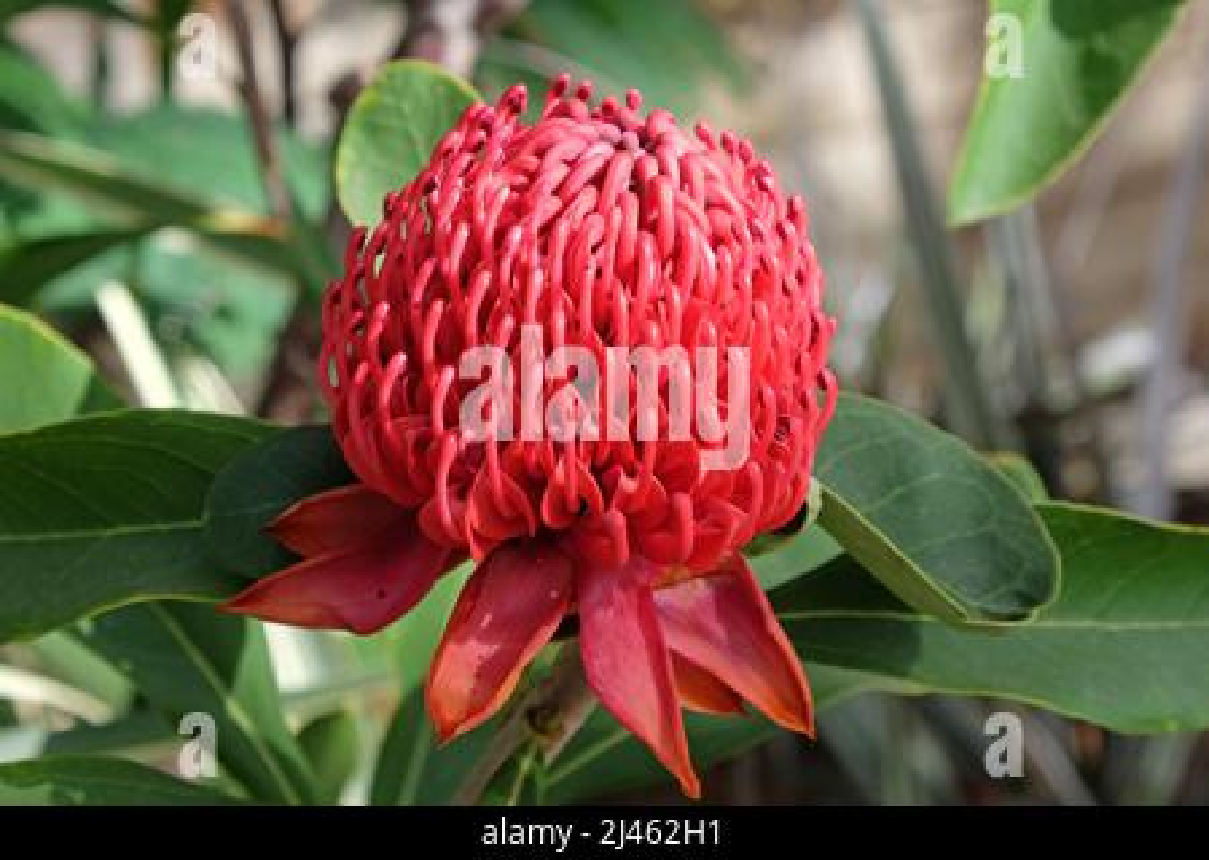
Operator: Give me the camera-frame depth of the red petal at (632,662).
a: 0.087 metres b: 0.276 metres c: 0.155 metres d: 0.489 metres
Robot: d
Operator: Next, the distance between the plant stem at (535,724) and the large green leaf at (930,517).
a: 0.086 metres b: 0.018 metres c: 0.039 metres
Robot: a
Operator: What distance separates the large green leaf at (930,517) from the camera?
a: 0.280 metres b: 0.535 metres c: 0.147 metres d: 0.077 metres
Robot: b
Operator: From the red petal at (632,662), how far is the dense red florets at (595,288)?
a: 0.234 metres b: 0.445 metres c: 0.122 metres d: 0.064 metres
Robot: d
